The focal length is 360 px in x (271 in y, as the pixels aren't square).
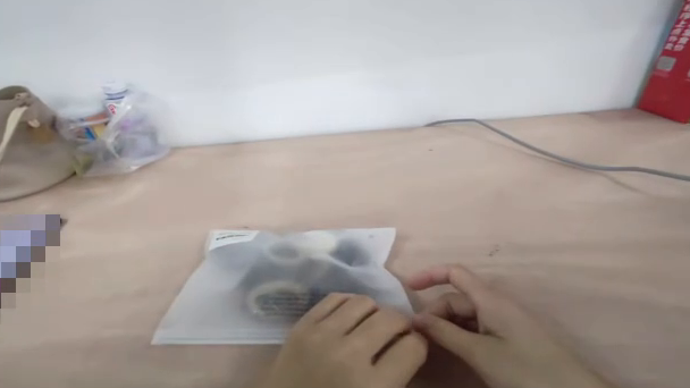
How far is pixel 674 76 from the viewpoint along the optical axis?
544mm

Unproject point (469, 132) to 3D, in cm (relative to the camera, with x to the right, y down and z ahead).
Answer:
(20.1, -13.8, 59.1)

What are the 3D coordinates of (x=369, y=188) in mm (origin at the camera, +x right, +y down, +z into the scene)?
(29, -14, 471)

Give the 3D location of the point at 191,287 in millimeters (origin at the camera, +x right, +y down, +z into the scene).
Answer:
(-131, 100, 327)

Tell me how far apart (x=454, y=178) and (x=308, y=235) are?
227mm

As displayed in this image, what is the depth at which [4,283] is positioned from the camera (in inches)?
13.43

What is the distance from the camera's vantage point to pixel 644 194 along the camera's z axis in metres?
0.45

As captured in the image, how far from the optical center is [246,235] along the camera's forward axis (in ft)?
1.22

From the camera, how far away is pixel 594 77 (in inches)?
24.16

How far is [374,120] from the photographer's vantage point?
0.63 meters

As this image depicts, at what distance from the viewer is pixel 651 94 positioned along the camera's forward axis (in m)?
0.60

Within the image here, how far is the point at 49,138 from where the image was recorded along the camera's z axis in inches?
18.36

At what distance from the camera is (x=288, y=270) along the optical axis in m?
0.32

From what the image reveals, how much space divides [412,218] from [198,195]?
27.3 centimetres

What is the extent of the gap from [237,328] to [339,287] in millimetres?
84
